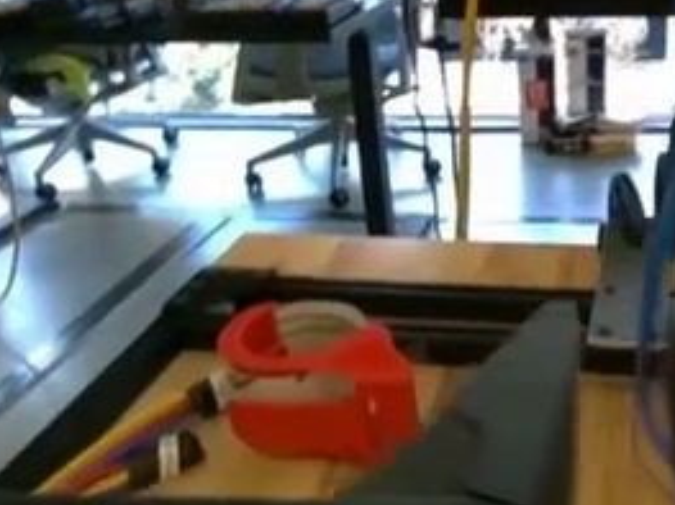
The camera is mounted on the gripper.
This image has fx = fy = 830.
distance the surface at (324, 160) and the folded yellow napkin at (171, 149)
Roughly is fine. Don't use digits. Folded yellow napkin not found.
Give the pixel coordinates of the red roll. (316, 390)
